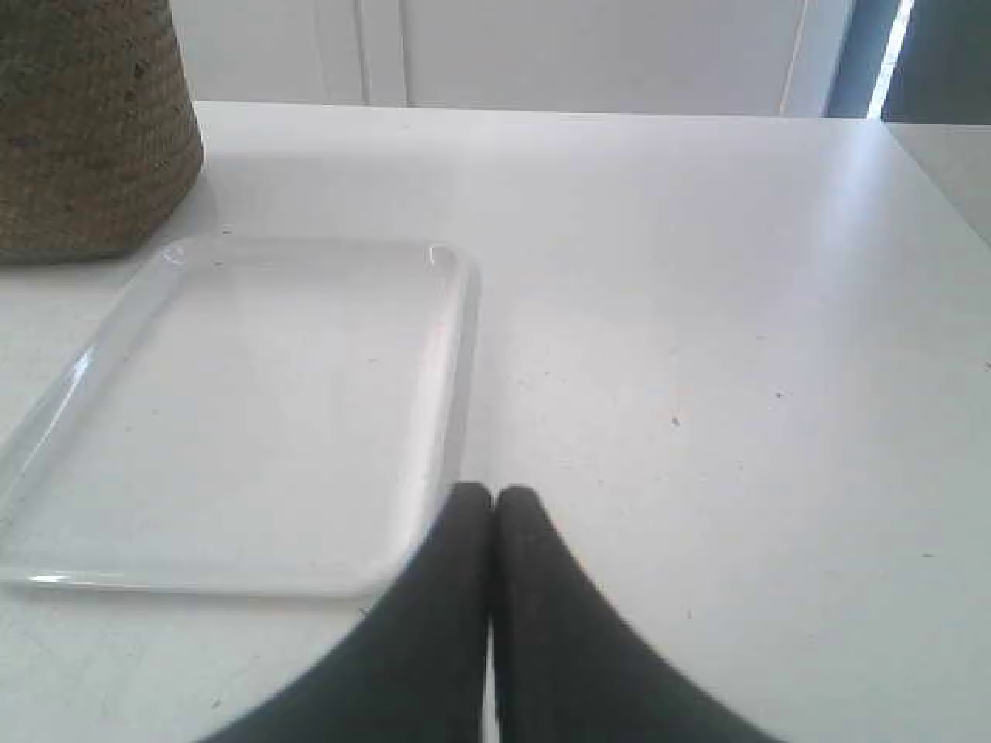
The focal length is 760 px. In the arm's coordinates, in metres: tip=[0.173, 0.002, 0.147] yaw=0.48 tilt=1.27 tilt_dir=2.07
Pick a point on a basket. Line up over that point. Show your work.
Basket: pixel (93, 140)
Going straight down, the gripper lands: below the image
Gap right in the image ~ -0.222 m
Gap up in the image ~ 0.330 m
Image right, in the arm's axes = (cos(yaw), sin(yaw)) = (cos(0.48), sin(0.48)) = (0.887, 0.462)
Image up, in the arm's axes = (-sin(yaw), cos(yaw)) = (-0.462, 0.887)
Move = gap right * image right + gap up * image up = -0.222 * (0.887, 0.462) + 0.330 * (-0.462, 0.887) = (-0.349, 0.190) m
Goal = tip + move = (0.173, 0.002) + (-0.349, 0.190) = (-0.176, 0.192) m
Length of the move = sqrt((-0.349)**2 + 0.190**2) = 0.397 m
Lined up to begin with (within 0.02 m)? 0.397 >= 0.02, so no
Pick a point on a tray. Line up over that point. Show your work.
Tray: pixel (234, 403)
Going straight down, the gripper lands: below the image
Gap right in the image ~ -0.131 m
Gap up in the image ~ 0.198 m
Image right, in the arm's axes = (cos(yaw), sin(yaw)) = (cos(0.48), sin(0.48)) = (0.887, 0.462)
Image up, in the arm's axes = (-sin(yaw), cos(yaw)) = (-0.462, 0.887)
Move = gap right * image right + gap up * image up = -0.131 * (0.887, 0.462) + 0.198 * (-0.462, 0.887) = (-0.208, 0.115) m
Goal = tip + move = (0.173, 0.002) + (-0.208, 0.115) = (-0.035, 0.117) m
Length of the move = sqrt((-0.208)**2 + 0.115**2) = 0.238 m
Lined up to begin with (within 0.02 m)? 0.238 >= 0.02, so no
